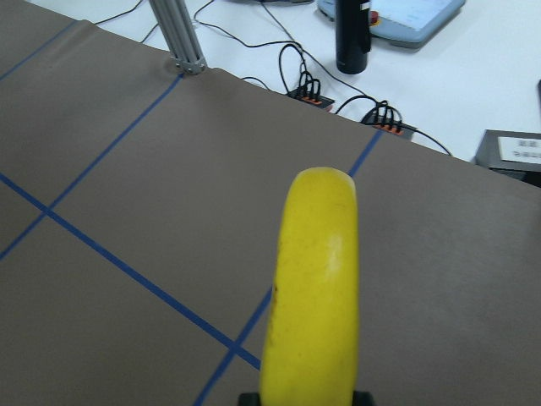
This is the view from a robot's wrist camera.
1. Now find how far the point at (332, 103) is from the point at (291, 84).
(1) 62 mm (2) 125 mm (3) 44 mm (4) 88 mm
(2) 125 mm
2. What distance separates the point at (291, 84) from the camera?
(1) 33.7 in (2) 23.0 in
(1) 33.7 in
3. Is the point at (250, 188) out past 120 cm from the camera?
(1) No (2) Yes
(1) No
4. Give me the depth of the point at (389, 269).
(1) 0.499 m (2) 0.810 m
(1) 0.499 m
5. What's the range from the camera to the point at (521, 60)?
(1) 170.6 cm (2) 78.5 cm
(2) 78.5 cm
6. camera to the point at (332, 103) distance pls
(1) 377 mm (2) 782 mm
(2) 782 mm
